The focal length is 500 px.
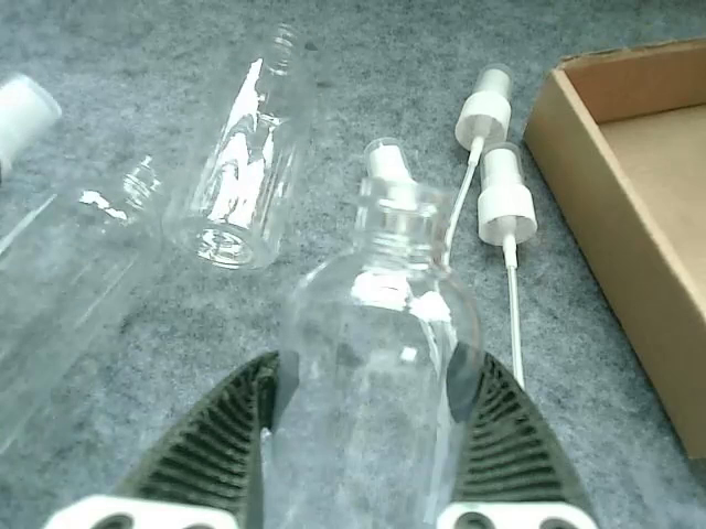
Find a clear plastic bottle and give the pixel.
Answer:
(375, 291)

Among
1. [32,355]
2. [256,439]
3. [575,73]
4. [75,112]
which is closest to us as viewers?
[256,439]

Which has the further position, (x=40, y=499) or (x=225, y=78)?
(x=225, y=78)

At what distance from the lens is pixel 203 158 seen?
226 mm

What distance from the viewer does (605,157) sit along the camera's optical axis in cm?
18.4

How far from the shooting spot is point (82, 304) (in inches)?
7.52

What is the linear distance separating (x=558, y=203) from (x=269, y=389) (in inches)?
6.47

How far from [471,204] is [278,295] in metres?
0.094

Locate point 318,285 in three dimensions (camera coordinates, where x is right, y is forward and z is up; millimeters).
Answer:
(-11, 111, -5)

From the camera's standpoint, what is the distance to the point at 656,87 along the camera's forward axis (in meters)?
0.234

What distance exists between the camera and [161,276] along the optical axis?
19.8 centimetres

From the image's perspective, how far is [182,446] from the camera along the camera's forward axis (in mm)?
87

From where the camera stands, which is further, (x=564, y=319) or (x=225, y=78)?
(x=225, y=78)

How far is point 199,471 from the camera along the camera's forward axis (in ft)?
0.276

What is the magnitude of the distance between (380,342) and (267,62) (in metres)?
0.201

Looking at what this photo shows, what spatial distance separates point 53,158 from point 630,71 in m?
0.258

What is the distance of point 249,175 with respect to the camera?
0.222 m

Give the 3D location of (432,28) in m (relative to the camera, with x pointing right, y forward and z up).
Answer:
(0.037, 0.275, 0.131)
